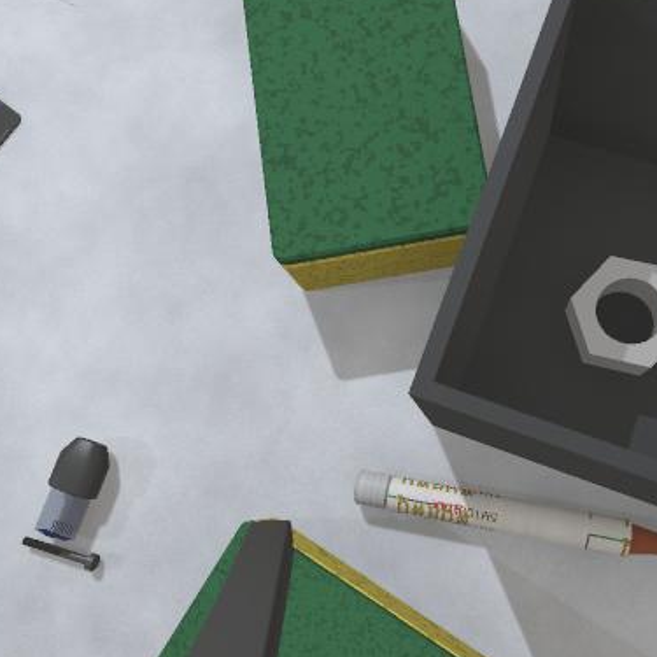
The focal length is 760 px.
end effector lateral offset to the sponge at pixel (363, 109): Left: 2.2 cm
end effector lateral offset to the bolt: Left: 12.1 cm
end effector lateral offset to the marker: Right: 2.5 cm
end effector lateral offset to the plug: Left: 11.8 cm
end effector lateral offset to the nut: Right: 6.8 cm
